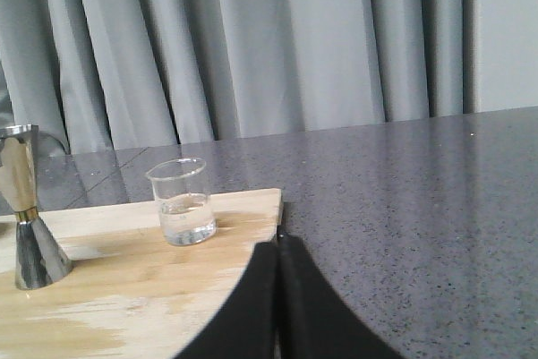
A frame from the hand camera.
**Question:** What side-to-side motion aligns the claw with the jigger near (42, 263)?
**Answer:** 0.173 metres to the left.

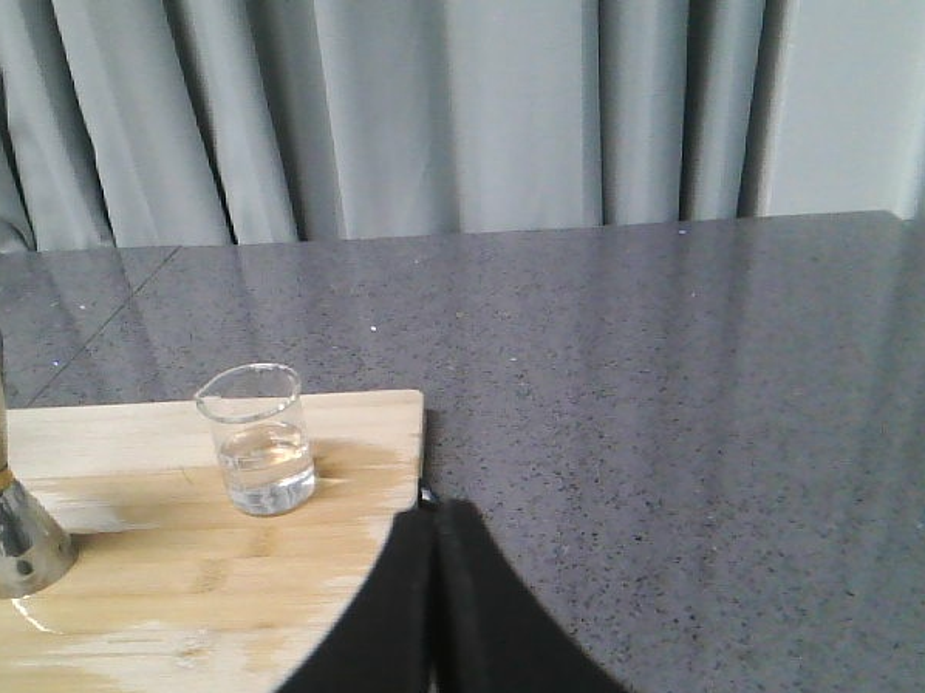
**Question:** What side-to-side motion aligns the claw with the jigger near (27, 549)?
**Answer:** 0.179 metres to the left.

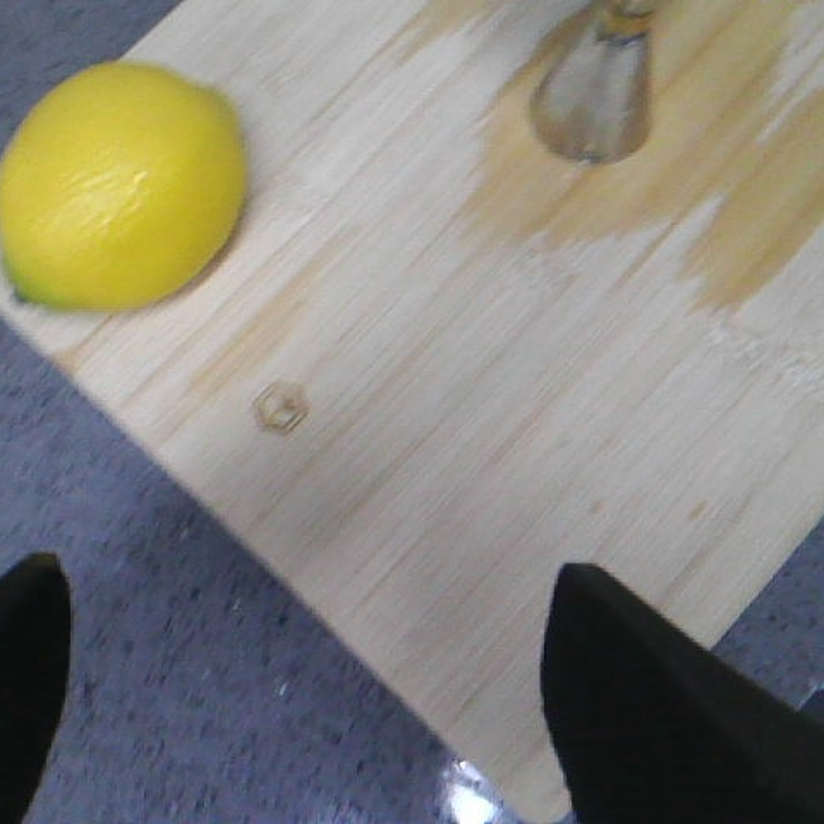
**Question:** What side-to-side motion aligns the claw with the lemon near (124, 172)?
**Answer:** 0.049 metres to the left.

